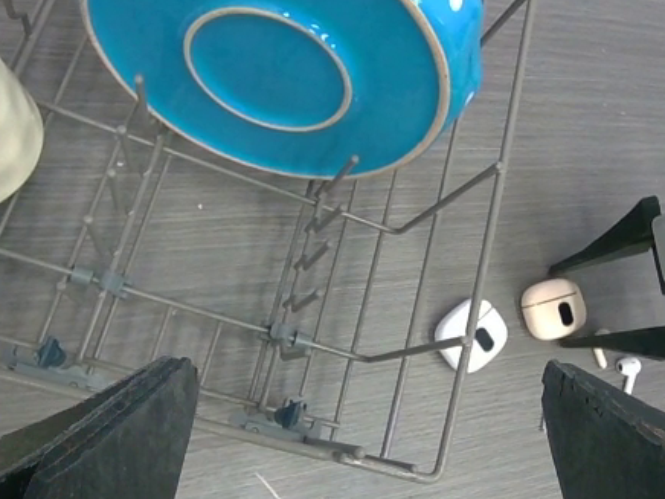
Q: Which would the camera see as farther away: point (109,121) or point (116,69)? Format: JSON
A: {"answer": "point (109,121)"}
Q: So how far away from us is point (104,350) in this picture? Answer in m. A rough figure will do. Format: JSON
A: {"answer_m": 0.36}
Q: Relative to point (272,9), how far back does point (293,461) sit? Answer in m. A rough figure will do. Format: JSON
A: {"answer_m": 0.13}
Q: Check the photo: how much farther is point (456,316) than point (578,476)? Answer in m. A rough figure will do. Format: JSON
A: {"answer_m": 0.31}
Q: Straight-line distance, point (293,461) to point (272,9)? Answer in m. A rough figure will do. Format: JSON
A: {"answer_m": 0.27}
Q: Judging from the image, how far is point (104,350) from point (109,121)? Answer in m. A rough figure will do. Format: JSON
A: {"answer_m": 0.14}
